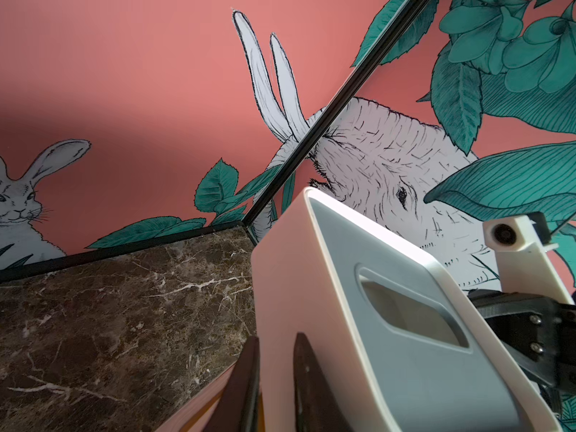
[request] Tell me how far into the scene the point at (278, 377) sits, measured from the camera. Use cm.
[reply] 9.2 centimeters.
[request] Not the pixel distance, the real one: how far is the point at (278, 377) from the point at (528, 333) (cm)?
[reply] 23.6 centimeters.
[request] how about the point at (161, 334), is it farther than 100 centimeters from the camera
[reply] No.
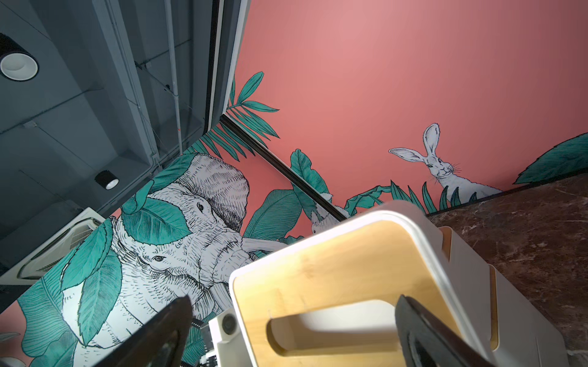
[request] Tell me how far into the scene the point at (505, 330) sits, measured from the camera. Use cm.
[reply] 29.3 centimeters.
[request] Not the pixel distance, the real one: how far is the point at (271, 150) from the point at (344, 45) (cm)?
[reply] 55.8 centimeters.
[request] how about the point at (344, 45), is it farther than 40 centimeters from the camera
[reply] Yes.
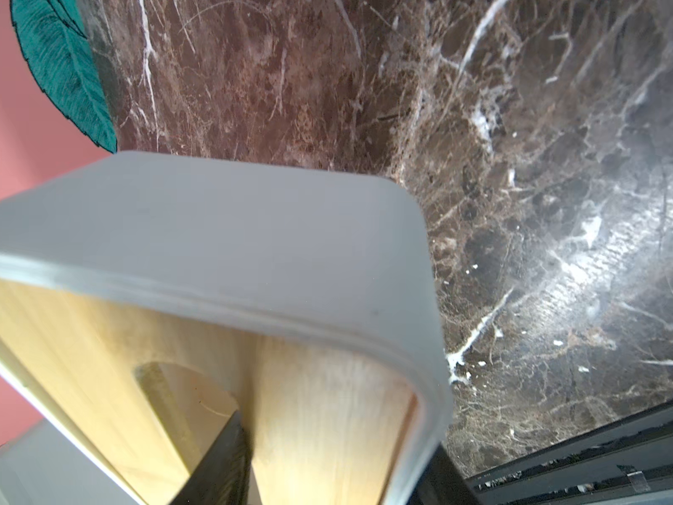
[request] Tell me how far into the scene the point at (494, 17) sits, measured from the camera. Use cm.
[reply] 16.4 centimeters.
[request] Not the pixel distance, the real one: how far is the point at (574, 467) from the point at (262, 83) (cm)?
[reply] 44.5 centimeters.
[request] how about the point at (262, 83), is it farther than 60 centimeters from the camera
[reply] No.
